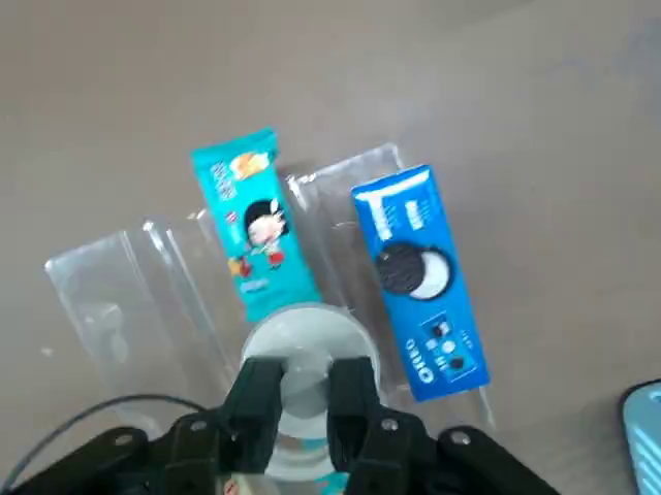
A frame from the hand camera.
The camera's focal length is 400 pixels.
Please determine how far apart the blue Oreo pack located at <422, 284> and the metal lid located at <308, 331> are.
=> 158 millimetres
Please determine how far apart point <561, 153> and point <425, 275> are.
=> 187 millimetres
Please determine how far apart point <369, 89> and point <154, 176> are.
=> 218 millimetres
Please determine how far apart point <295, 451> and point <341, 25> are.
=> 341 millimetres
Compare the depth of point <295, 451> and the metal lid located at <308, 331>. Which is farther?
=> point <295, 451>
